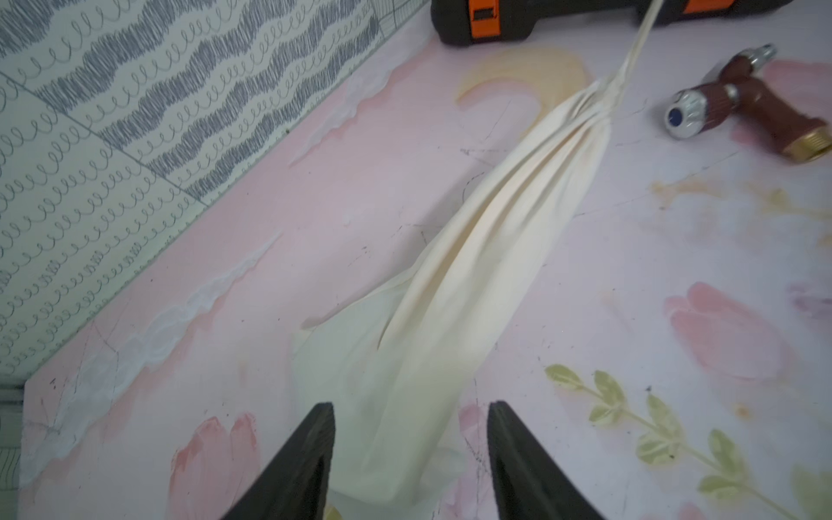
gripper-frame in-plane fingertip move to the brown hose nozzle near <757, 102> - Right 29.3 cm; up 8.3 cm.
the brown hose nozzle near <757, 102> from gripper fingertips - 37.0 cm.
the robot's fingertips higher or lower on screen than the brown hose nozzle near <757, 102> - Lower.
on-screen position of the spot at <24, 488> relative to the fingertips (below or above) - Below.
